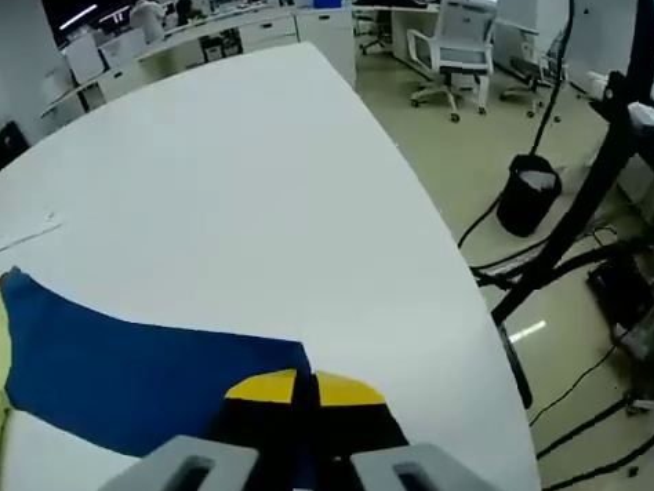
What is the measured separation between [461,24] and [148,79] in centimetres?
227.8

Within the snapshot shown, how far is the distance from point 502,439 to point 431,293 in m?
0.11

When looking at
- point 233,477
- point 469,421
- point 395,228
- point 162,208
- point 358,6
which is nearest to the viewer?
point 233,477

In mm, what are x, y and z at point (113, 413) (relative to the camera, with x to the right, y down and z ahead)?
(-141, 118, 134)

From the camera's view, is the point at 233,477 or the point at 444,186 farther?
the point at 444,186

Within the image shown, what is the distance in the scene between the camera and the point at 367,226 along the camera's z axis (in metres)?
0.23

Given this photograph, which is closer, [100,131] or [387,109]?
[100,131]

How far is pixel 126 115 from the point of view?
525 millimetres

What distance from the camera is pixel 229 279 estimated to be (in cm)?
21.0

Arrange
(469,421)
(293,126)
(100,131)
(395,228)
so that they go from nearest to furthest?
(469,421) → (395,228) → (293,126) → (100,131)

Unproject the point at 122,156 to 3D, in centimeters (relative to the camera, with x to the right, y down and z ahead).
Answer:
(-33.2, -14.5, 37.3)

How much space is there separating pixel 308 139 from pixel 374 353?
0.827ft

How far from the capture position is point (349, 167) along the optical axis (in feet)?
0.93

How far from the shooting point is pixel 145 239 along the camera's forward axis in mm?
245

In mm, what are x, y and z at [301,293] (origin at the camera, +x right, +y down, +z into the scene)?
(-17, 33, 198)

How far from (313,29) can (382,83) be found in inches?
34.64

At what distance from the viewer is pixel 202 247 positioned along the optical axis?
9.13 inches

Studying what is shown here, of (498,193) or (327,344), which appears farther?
(498,193)

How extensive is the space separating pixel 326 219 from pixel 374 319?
0.10 m

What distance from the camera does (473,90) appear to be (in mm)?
2012

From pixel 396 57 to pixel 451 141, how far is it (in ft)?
5.88

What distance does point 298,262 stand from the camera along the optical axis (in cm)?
21.5

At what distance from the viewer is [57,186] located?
0.36m
